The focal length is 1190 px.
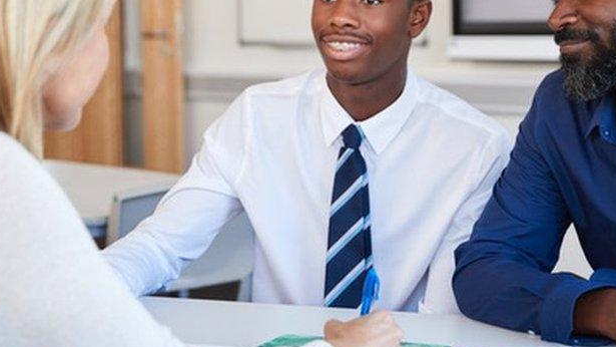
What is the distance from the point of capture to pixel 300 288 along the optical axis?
2.22 m

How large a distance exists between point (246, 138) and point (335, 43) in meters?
0.24

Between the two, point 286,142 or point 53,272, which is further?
point 286,142

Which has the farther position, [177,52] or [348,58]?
[177,52]

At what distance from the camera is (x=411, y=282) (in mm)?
2125

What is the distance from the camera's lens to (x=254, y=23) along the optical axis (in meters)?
5.46

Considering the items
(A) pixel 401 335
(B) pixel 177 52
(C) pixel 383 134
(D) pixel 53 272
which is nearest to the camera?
(D) pixel 53 272

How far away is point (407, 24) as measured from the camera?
228 cm

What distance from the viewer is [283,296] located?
2.23 metres

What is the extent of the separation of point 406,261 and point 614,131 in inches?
19.1

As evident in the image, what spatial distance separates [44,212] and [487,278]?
84 centimetres

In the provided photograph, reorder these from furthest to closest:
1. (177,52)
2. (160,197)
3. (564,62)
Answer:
(177,52)
(160,197)
(564,62)

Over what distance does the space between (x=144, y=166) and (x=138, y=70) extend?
502 mm

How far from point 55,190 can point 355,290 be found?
1.00 metres

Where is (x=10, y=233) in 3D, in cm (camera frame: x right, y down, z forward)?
(-26, 5, 106)

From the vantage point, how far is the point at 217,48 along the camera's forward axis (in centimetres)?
570

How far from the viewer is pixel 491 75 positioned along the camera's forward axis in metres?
4.50

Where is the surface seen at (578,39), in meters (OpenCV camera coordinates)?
(0.42, -0.21, 1.84)

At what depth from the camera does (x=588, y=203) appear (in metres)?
1.85

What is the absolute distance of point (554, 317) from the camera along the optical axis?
1582 millimetres

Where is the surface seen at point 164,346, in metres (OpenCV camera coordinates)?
(-0.14, 0.16, 1.15)

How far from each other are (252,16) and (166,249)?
3513mm
